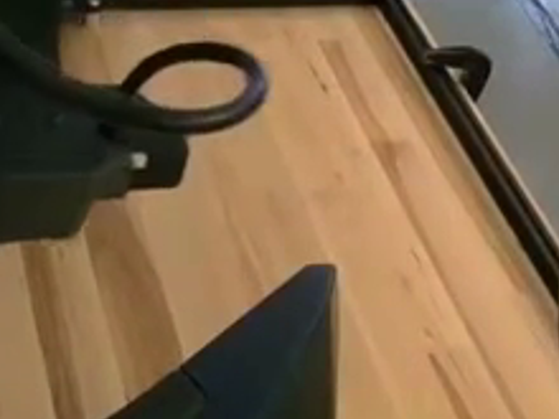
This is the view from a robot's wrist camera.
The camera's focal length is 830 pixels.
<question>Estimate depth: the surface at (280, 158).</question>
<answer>The surface at (280, 158) sits about 73.1 centimetres away.</answer>
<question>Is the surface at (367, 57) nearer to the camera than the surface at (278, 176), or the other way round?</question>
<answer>I'd say the surface at (278, 176).</answer>
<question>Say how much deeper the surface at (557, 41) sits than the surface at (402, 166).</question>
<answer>Roughly 185.0 centimetres.</answer>
